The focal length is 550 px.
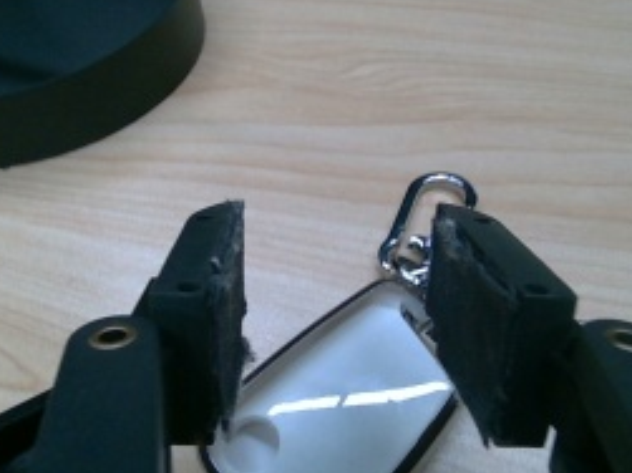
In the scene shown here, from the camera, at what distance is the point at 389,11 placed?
24.7 cm

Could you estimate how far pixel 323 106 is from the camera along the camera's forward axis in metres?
0.208

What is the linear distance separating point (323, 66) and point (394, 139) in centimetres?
5.1

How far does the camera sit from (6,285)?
0.532 ft

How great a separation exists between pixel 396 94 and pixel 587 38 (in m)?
0.088

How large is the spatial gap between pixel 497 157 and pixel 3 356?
16.5cm

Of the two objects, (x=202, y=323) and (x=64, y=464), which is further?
(x=202, y=323)

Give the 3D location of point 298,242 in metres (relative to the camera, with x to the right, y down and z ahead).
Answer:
(-0.006, 0.002, 0.169)

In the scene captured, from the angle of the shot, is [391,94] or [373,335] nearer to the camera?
[373,335]

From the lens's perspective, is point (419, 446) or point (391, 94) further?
point (391, 94)

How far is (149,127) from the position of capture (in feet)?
0.667

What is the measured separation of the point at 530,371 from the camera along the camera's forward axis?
74mm

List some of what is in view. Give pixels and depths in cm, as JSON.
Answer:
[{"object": "white key fob", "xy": [341, 418], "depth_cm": 12.6}]

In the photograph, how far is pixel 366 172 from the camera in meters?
0.186

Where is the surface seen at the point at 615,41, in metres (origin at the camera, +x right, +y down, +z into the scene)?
(0.123, -0.081, 0.228)

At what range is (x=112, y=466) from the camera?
0.163ft

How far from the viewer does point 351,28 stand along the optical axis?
240 millimetres

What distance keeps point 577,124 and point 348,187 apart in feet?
0.286
